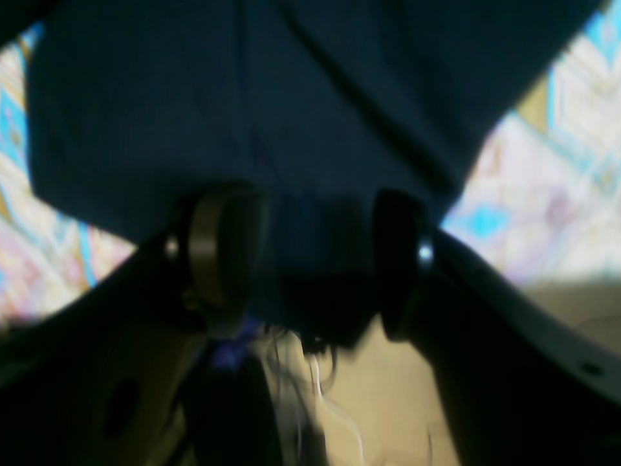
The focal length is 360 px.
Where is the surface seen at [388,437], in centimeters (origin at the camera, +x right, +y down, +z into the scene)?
(3.7, 9.8, 16.9)

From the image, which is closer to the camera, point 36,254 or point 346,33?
point 346,33

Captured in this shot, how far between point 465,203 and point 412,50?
0.197ft

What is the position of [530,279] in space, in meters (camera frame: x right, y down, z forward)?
(0.087, 0.019, 0.141)

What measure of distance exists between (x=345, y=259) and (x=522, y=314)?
0.081 metres

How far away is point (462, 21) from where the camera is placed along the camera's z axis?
123 millimetres

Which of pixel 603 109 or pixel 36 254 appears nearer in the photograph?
pixel 603 109

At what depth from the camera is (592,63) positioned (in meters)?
0.121

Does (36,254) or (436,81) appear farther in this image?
(36,254)

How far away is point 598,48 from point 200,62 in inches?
5.73

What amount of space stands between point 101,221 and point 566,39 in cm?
20.3

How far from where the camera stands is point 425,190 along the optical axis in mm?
139

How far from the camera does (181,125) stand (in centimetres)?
15.3

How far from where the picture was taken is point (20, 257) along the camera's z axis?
0.185 metres

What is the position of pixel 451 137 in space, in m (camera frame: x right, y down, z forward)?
(0.052, -0.035, 0.132)

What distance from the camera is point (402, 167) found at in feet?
0.458

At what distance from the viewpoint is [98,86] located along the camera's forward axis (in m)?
0.156

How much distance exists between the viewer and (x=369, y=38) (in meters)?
0.131

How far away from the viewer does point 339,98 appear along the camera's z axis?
0.455 ft

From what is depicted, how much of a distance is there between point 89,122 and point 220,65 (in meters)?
0.068

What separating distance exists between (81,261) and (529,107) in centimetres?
21.0
